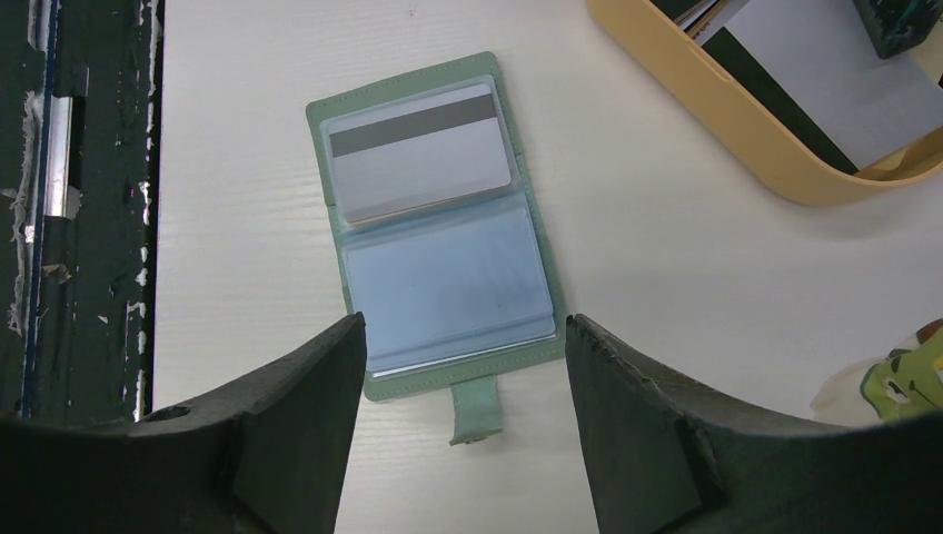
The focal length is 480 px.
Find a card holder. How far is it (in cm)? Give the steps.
Location: (449, 278)
Edge pixels: (339, 265), (538, 215)
Span in pixels = √((538 − 339)² + (265 − 215)²) = 205 px
Actual span ≈ 10.1 cm
Distance = focal length × actual span ÷ span in pixels = 480 × 10.1 ÷ 205 = 23.6 cm
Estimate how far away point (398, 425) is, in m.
0.23
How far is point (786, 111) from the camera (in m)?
0.22
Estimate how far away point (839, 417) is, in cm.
11.8
